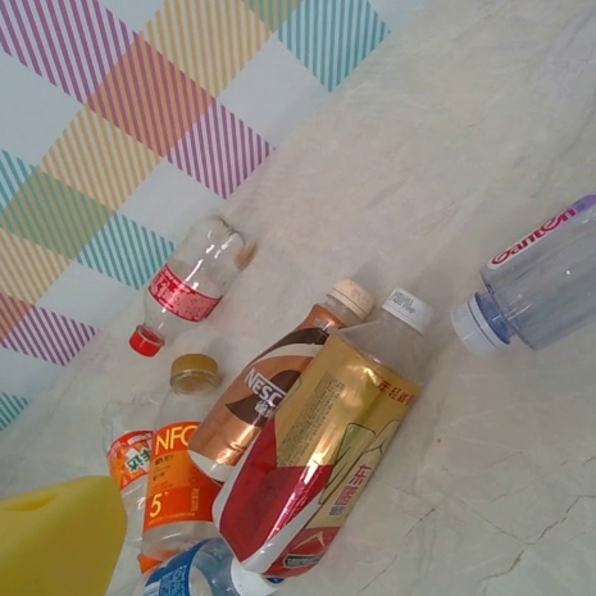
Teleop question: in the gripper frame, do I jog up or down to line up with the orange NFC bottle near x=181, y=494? down
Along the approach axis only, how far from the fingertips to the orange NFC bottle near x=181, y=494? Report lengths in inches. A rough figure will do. 7 inches
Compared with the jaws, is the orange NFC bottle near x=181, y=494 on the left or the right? left
